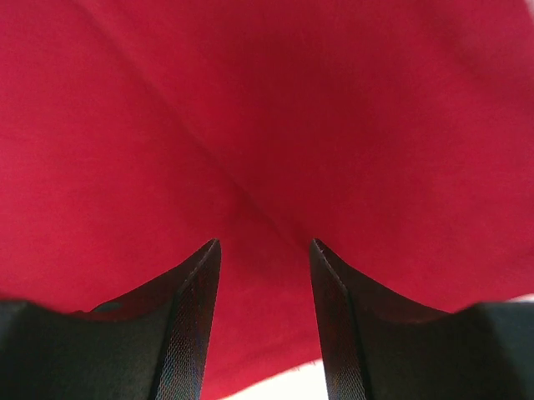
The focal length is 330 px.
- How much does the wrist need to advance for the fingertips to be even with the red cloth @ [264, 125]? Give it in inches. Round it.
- 1 inch.
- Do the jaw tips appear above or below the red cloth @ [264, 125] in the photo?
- The jaw tips appear below the red cloth @ [264, 125] in the photo.
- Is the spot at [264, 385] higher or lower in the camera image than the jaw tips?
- In the camera image, the spot at [264, 385] appears lower than the jaw tips.
